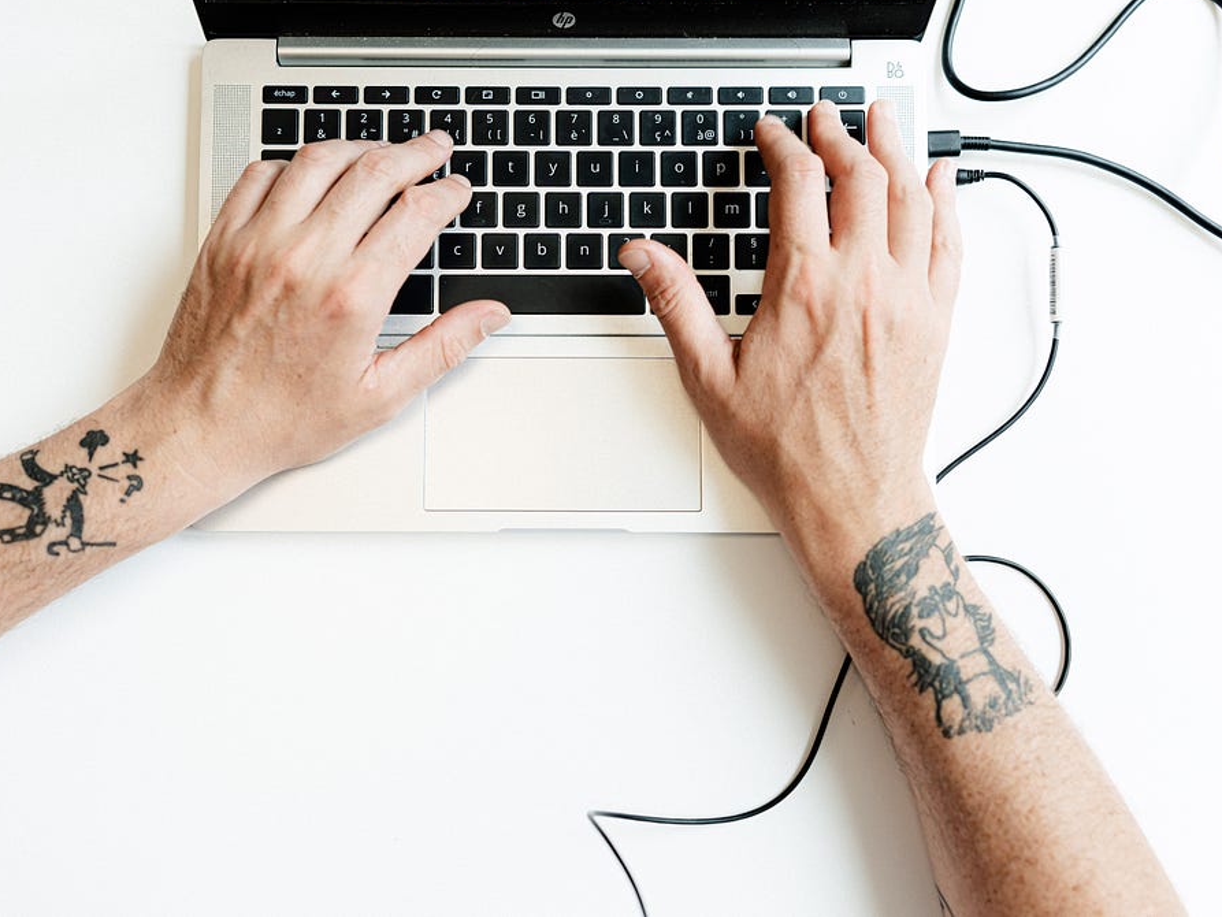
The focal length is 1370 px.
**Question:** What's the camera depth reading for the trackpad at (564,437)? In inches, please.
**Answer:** approximately 24.2 in

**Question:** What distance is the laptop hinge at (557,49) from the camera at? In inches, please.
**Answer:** approximately 24.4 in

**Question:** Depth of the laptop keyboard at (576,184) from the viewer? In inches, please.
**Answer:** approximately 24.3 in

